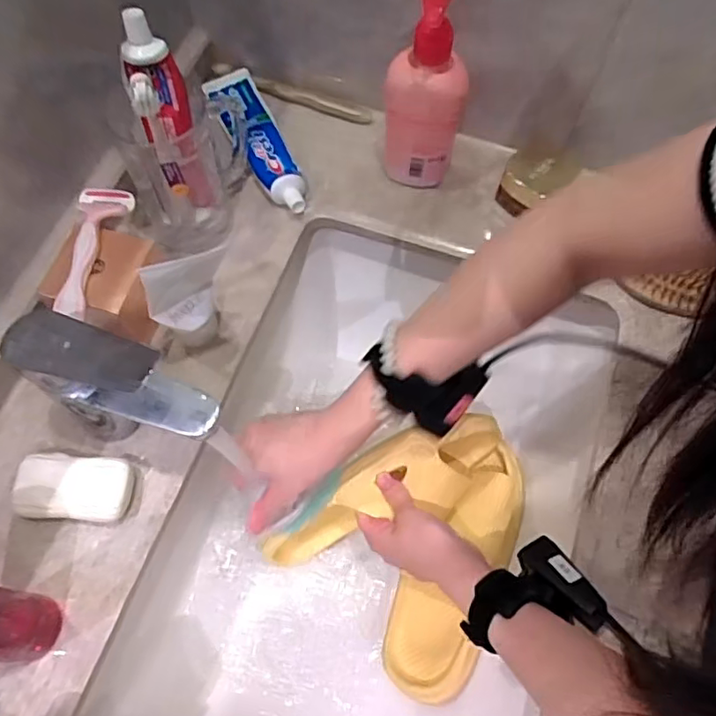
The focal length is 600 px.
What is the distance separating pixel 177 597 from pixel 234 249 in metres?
0.34

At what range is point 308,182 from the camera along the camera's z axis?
1.958ft

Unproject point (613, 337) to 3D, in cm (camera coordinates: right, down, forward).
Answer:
(25.1, -2.0, 57.9)

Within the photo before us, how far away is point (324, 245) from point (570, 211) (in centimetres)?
35.4

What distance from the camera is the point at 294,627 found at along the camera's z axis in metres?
0.58

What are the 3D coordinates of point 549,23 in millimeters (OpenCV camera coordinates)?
(158, -274, 502)

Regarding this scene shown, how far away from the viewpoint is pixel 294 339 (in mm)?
677

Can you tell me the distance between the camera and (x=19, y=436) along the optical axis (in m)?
0.49

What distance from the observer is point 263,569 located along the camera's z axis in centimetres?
60.2

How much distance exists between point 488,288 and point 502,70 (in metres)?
0.30

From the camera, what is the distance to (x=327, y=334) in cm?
68.3

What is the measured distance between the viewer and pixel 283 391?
685 mm

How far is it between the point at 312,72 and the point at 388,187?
0.502 ft

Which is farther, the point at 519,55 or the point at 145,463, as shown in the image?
the point at 519,55

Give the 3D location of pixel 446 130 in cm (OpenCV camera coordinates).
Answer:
(8.0, -20.2, 54.4)

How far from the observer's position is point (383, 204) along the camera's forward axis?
59.9 cm

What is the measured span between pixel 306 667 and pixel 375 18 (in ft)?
1.98

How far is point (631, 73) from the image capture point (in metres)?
0.51

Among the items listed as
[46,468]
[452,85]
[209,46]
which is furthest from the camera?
[209,46]

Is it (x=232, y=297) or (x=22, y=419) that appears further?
(x=232, y=297)

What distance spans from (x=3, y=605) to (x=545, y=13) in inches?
23.01

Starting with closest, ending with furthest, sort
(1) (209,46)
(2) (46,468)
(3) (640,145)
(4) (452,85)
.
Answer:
(2) (46,468) < (4) (452,85) < (3) (640,145) < (1) (209,46)

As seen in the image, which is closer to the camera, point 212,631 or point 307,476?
point 307,476
